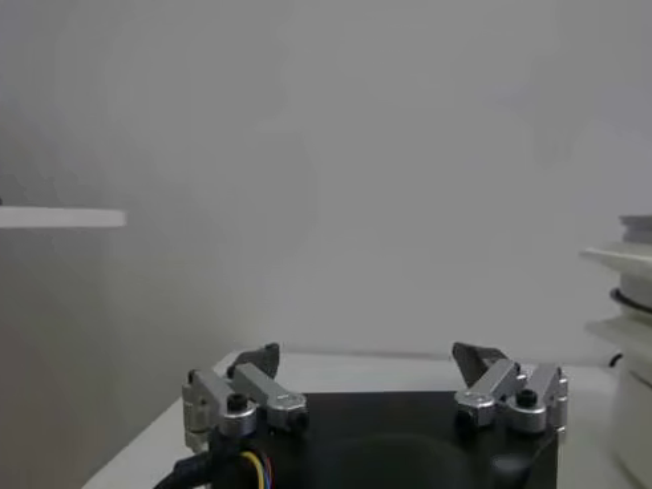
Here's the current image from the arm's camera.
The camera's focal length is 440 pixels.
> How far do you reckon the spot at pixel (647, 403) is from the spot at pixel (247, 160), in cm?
roughly 56.8 centimetres
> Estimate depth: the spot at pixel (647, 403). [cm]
roughly 32.0 centimetres
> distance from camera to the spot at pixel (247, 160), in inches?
roughly 26.7 inches
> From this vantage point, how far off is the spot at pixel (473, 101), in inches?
roughly 24.9 inches
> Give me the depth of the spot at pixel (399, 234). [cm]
roughly 66.3 centimetres
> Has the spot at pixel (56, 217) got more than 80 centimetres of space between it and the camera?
no
